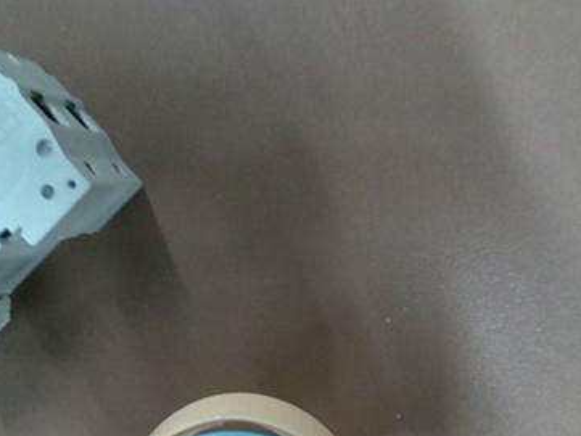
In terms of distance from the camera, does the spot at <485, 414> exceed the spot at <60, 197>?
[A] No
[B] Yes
[B]
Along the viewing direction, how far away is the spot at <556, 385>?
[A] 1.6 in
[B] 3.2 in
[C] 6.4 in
[C]
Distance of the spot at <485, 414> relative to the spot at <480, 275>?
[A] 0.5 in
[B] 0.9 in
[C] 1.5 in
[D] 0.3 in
[C]
